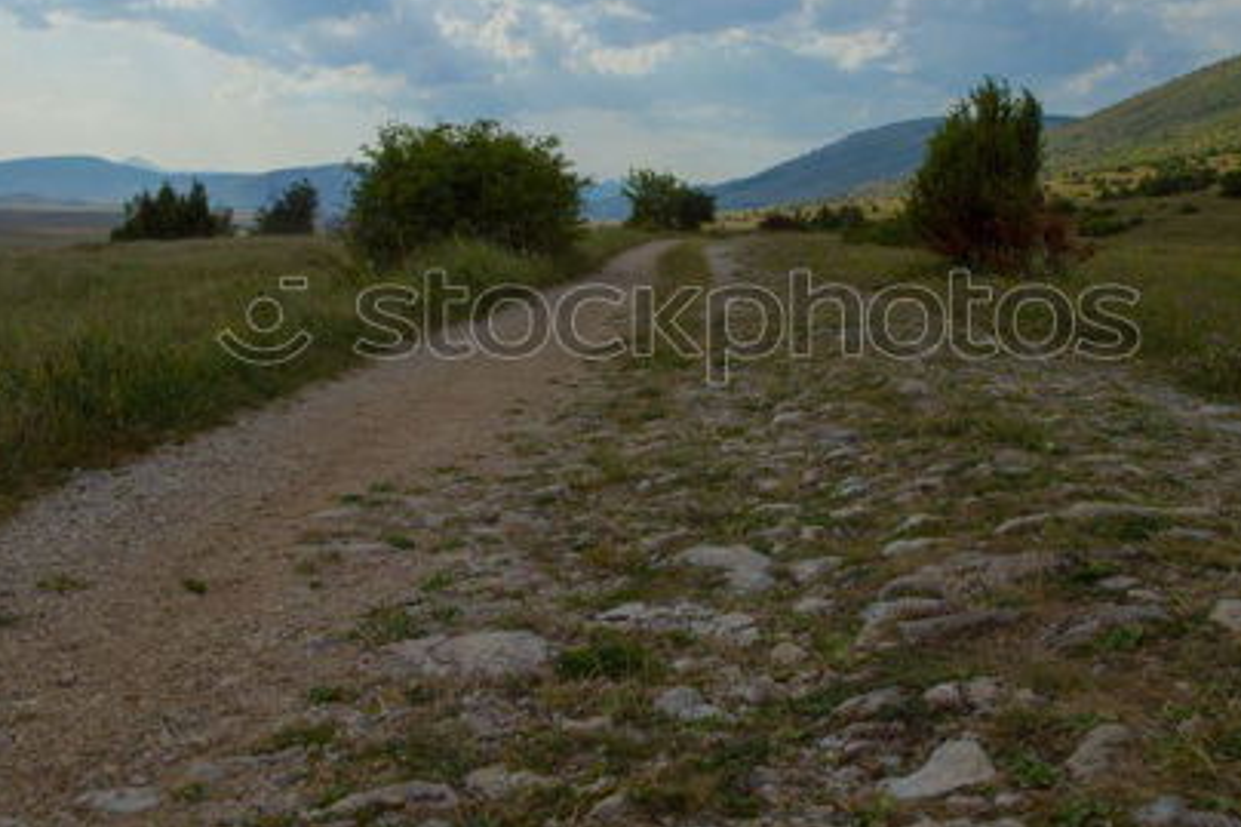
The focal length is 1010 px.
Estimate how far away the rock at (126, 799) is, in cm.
356.1
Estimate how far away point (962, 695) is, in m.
3.807
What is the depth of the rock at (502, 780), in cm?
352.1
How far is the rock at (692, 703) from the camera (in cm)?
406.8
